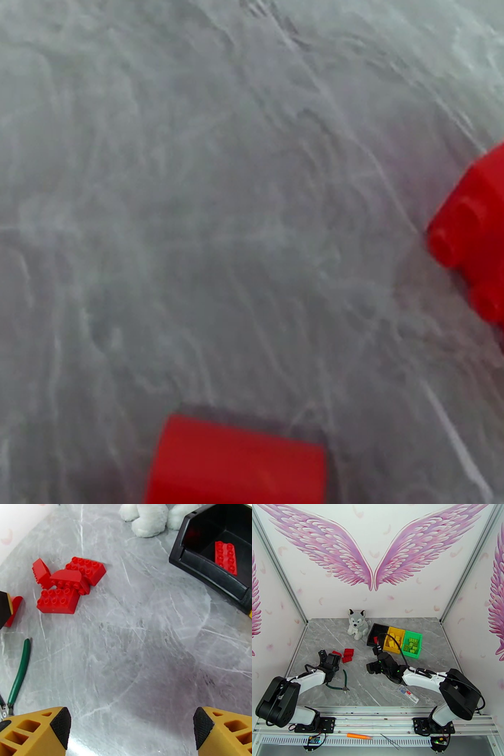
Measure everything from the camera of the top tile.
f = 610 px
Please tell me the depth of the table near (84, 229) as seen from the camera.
14.0 centimeters.
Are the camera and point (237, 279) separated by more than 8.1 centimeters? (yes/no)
Yes.
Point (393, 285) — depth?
14.0 centimeters.
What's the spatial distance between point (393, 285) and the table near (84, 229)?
That's roughly 7.4 centimeters.
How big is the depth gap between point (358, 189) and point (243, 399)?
Depth difference is 2.2 centimeters.
